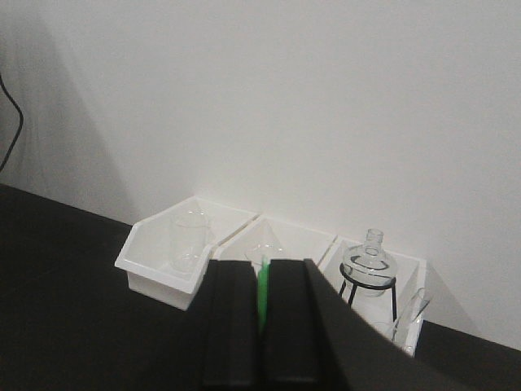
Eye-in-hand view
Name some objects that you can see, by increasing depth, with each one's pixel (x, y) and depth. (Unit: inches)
clear glass flask: [367, 263], 22.8 in
white plastic bin: [411, 274], 26.6 in
white plastic bin: [145, 253], 28.2 in
white plastic bin: [296, 242], 30.6 in
clear glass beaker: [190, 229], 31.5 in

